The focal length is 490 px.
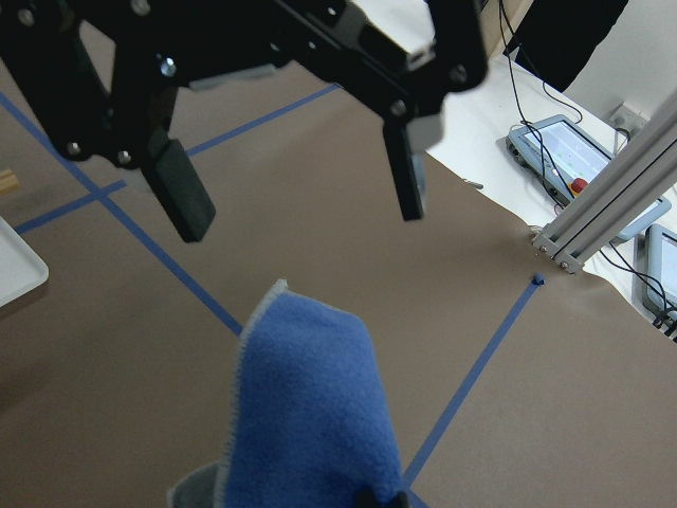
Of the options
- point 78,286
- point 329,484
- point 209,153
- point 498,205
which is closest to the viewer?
point 329,484

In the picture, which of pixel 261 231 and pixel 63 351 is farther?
pixel 261 231

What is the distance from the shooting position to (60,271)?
43.2 centimetres

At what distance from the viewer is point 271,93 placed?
679mm

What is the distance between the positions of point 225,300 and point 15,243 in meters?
0.19

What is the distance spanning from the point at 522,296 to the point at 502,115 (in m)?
0.59

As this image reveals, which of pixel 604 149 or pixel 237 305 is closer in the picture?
pixel 237 305

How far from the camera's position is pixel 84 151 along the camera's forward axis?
0.20m

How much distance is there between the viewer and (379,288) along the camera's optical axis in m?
0.53

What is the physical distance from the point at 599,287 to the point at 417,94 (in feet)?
1.84

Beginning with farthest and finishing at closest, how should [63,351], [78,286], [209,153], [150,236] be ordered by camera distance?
[209,153] → [150,236] → [78,286] → [63,351]

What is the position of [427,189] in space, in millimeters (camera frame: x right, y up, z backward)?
(120, 85, -669)

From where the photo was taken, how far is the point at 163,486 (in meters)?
0.35

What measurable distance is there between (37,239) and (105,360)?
13.8 centimetres

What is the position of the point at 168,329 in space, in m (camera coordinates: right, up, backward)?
(-0.150, -0.068, -0.429)

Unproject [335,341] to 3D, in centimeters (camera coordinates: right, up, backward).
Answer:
(-0.2, -4.1, -22.7)

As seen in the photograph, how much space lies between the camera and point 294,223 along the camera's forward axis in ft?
1.80

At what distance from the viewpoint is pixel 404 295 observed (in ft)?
1.75

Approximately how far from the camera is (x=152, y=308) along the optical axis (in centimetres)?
43.7

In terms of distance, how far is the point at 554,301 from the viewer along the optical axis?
1.966 ft

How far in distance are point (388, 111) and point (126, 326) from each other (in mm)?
329

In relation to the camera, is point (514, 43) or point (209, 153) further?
point (514, 43)

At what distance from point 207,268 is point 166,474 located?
0.622 feet
